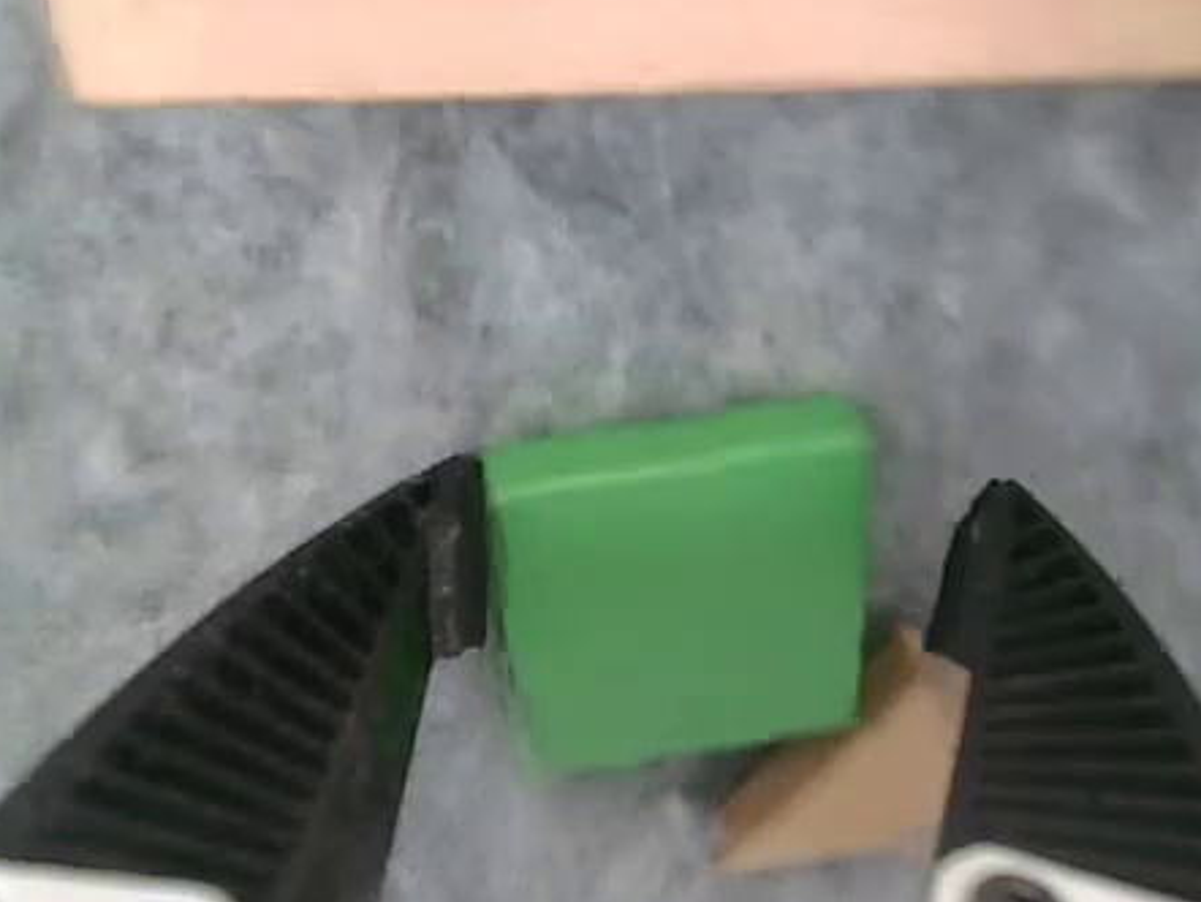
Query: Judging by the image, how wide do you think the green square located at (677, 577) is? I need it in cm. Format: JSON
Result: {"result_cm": 3.6}
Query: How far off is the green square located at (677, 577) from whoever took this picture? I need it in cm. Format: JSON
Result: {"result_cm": 11.7}
